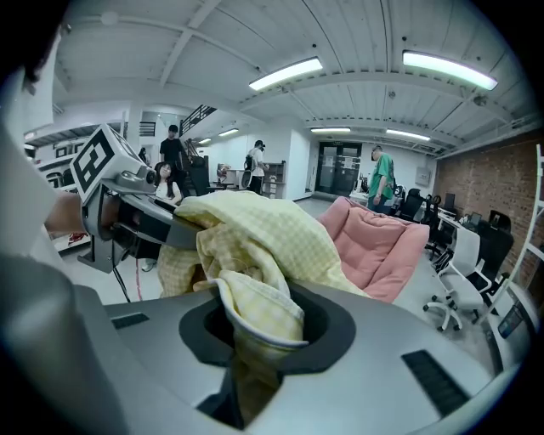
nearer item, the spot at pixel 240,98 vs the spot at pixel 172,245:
spot at pixel 172,245
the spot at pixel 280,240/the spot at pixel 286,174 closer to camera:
spot at pixel 280,240
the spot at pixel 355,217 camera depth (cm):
74
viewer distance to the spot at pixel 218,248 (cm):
10
